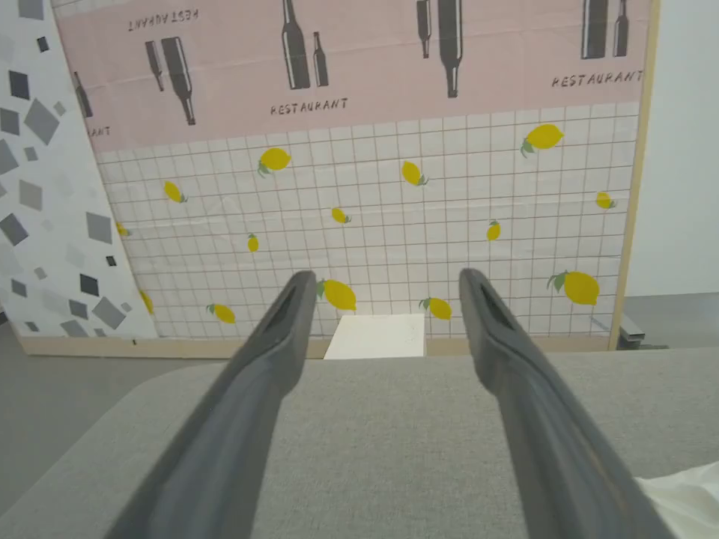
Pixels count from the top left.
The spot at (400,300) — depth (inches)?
38 inches
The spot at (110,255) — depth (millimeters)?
1058 millimeters
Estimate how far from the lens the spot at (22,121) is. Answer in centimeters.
93 centimeters
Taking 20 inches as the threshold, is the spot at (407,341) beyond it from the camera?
yes
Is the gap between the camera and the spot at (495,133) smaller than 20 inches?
no
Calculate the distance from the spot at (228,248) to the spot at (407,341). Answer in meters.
0.52 meters
